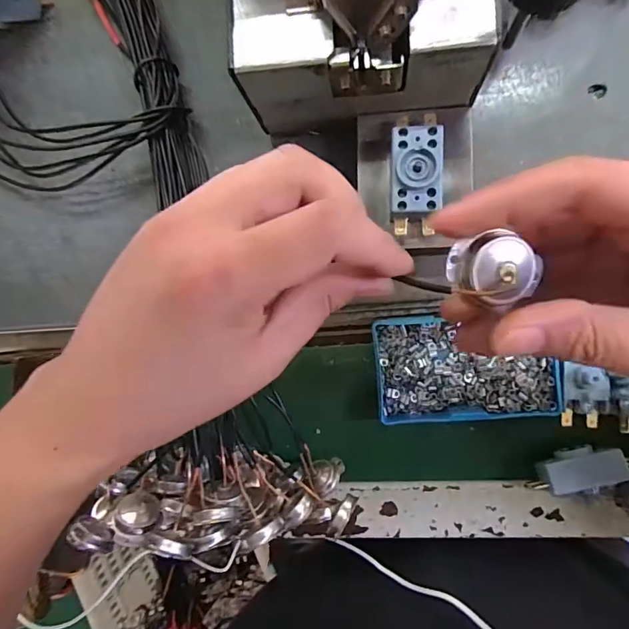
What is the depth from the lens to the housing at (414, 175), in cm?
24.7
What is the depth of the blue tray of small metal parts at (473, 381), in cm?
29.9
